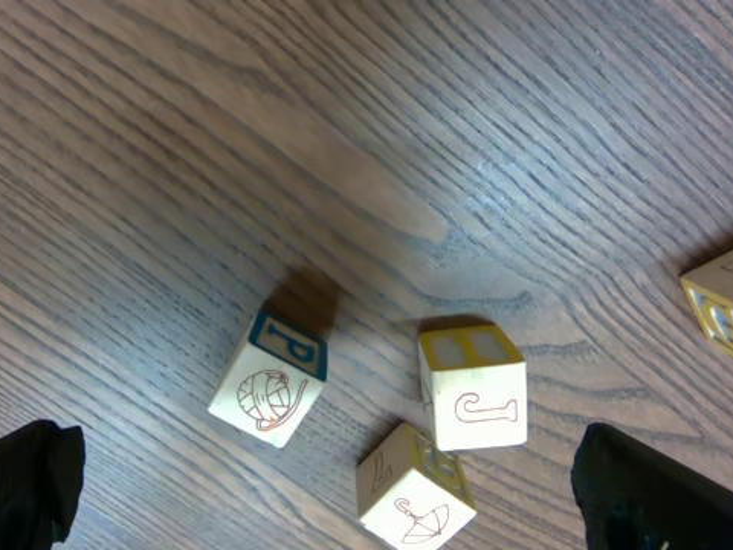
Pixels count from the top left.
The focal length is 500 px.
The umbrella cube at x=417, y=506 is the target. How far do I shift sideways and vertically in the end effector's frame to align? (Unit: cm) Right: 3.9 centimetres, then down: 7.7 centimetres.
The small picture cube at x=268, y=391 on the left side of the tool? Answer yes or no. Yes.
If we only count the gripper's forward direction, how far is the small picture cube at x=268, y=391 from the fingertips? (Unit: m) Roughly 0.059 metres.
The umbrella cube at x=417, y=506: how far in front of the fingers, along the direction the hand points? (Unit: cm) Roughly 5.0 centimetres.
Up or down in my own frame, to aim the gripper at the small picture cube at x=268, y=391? Down.
